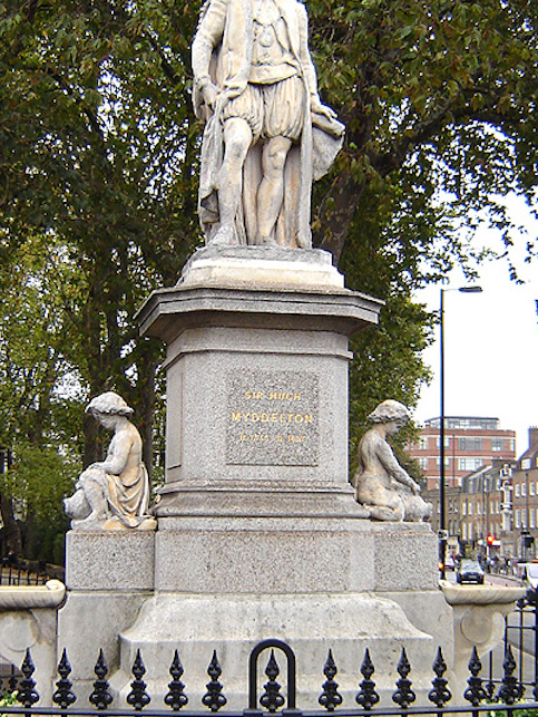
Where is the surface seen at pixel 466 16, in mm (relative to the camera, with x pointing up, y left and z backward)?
(4073, -2348, -13593)

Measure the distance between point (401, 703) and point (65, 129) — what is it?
47.9ft

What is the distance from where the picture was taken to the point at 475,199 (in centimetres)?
2222

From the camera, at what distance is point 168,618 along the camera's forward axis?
7.28 metres

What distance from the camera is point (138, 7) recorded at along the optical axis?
49.4ft

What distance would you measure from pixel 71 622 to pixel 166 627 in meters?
0.90

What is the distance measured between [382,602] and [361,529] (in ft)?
1.89

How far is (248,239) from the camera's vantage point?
8.69m

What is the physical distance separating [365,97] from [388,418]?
8.09 meters

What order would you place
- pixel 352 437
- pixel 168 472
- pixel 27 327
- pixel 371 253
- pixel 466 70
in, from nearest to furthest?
pixel 168 472, pixel 466 70, pixel 371 253, pixel 352 437, pixel 27 327

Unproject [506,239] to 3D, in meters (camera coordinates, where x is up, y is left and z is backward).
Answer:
(2.30, -4.59, -21.89)

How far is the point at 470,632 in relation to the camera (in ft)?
28.7

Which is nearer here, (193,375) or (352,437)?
(193,375)

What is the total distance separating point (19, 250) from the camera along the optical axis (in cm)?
2705

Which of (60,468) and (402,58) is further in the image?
(60,468)

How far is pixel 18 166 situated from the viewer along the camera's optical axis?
1714 cm

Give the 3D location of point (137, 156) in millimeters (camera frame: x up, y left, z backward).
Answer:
(3837, 2508, -21451)

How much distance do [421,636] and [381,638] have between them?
322 millimetres

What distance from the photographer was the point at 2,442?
4068cm

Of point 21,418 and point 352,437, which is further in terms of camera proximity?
point 21,418

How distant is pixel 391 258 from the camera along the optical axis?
2291 centimetres

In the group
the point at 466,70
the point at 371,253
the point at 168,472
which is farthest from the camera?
the point at 371,253

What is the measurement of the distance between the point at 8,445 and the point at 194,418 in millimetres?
34078
